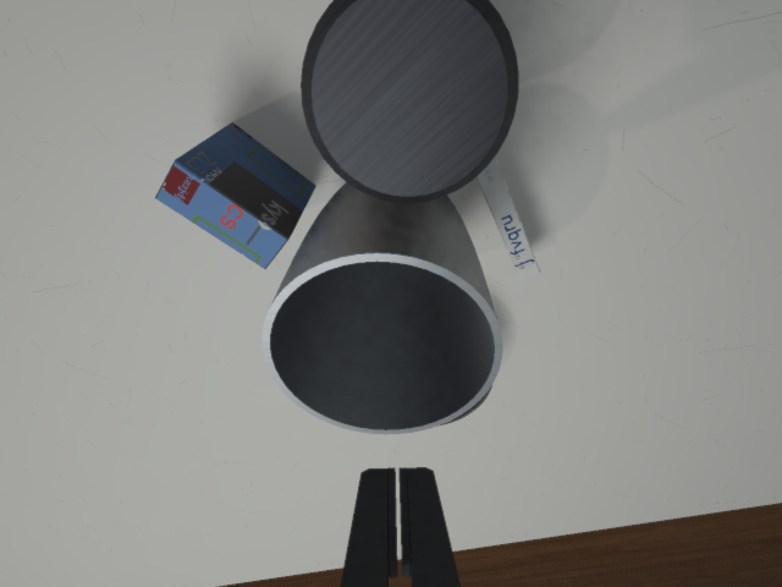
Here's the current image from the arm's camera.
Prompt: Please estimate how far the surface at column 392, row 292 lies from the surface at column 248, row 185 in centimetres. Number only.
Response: 10.6

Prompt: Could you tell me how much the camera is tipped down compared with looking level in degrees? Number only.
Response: 56

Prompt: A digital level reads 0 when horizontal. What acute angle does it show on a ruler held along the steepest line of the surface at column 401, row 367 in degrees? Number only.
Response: 89

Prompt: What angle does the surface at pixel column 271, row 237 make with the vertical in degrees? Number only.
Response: 88

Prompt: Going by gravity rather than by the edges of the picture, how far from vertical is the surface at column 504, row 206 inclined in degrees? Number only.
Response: 90

